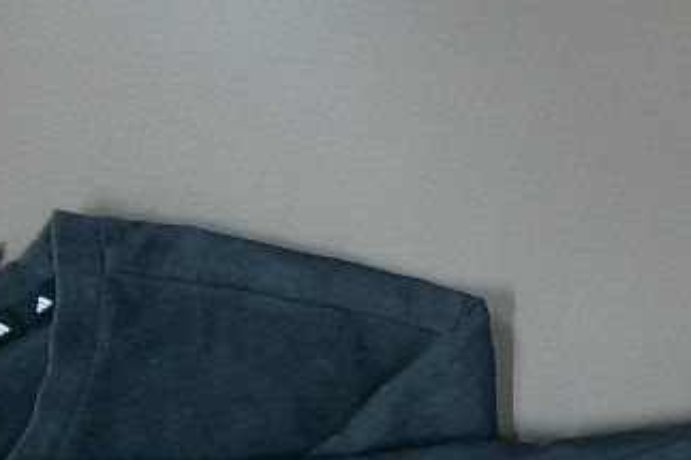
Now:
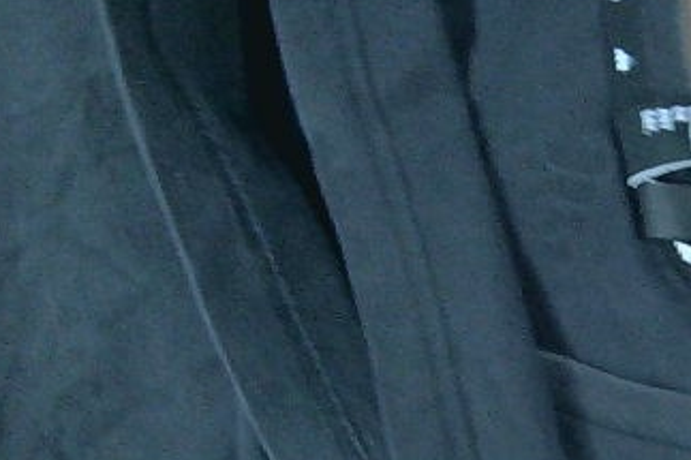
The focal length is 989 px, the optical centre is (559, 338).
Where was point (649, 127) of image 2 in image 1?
moved
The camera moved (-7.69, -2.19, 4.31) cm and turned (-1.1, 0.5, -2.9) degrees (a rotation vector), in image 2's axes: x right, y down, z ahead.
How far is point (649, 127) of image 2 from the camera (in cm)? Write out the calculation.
Match in image 1: it moved, so can't triangulate
Depth ≈ 26.6 cm
